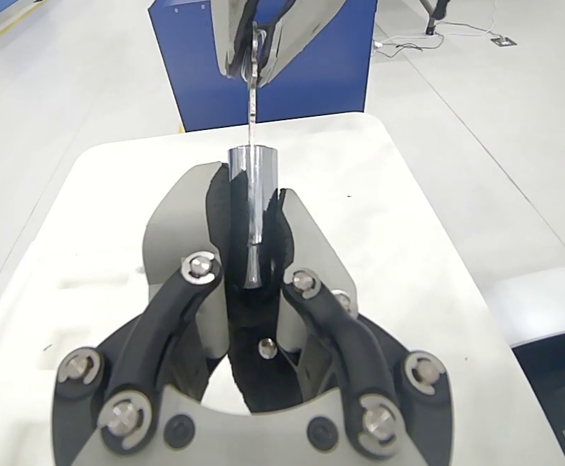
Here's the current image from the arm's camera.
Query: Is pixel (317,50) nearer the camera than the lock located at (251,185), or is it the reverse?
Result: the lock located at (251,185)
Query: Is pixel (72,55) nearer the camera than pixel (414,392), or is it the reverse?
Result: pixel (414,392)
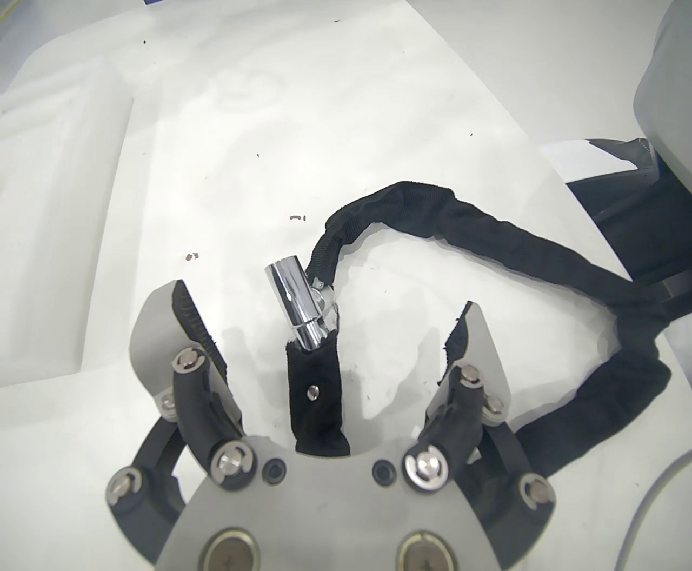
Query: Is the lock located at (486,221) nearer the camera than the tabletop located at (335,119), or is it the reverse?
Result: the lock
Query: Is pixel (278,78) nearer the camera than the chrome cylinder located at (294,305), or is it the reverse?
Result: the chrome cylinder located at (294,305)
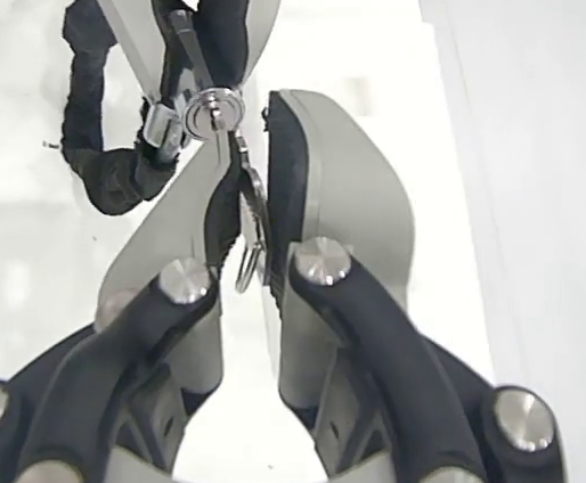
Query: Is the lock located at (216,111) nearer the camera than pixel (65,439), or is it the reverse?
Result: pixel (65,439)
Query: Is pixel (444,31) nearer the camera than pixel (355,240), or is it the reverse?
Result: pixel (355,240)
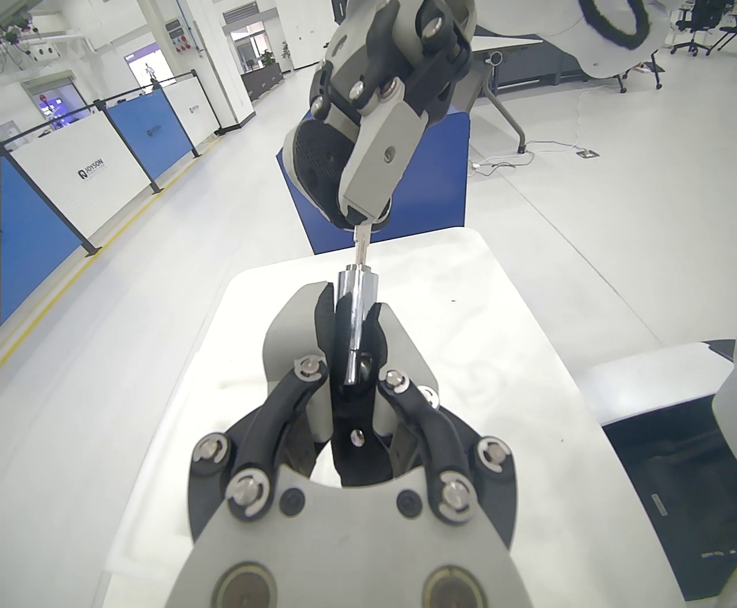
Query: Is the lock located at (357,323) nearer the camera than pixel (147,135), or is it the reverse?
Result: the lock located at (357,323)
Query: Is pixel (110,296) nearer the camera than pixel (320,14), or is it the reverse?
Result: pixel (110,296)
